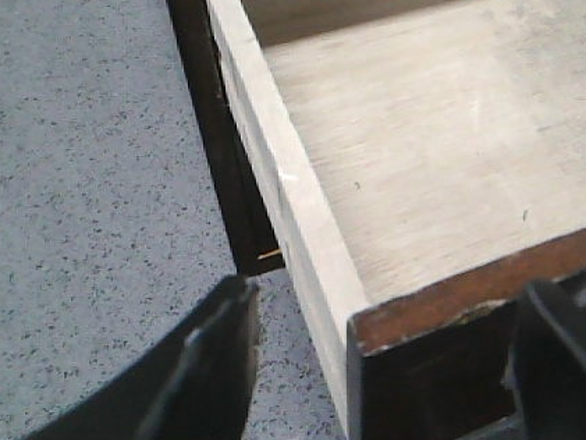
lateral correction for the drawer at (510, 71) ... right
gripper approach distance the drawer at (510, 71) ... 0.19 m
